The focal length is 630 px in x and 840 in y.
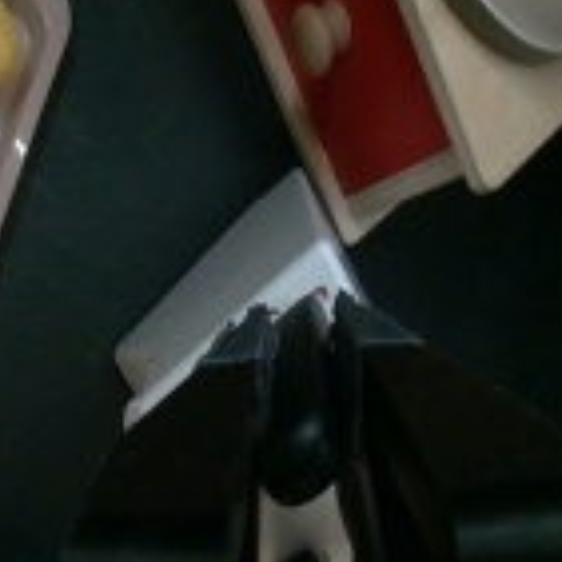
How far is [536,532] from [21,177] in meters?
0.25

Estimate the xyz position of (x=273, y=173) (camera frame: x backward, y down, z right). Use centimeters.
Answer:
(-32.5, -4.2, -0.4)

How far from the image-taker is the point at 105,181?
0.941 ft

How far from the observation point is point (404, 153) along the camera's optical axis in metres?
0.28

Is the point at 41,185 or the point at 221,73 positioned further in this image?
the point at 221,73

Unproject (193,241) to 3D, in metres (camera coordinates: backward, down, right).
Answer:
(-0.303, -0.015, -0.042)

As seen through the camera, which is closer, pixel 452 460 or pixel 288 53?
pixel 452 460

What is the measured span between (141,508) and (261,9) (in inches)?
10.88

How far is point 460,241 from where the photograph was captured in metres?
0.38

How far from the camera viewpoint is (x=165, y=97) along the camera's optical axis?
30.3 centimetres

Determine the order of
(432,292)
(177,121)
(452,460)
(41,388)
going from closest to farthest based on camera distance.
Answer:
(452,460) < (41,388) < (177,121) < (432,292)

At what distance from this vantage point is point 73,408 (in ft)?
0.89

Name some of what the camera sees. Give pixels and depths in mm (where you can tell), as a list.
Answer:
- white knife block (249, 300)
- red wooden box (400, 33): 255 mm

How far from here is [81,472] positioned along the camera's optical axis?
10.67 inches

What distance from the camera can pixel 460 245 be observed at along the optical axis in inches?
14.77

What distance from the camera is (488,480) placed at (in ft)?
0.25

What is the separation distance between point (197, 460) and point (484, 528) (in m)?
0.04

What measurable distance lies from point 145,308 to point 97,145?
0.06 metres
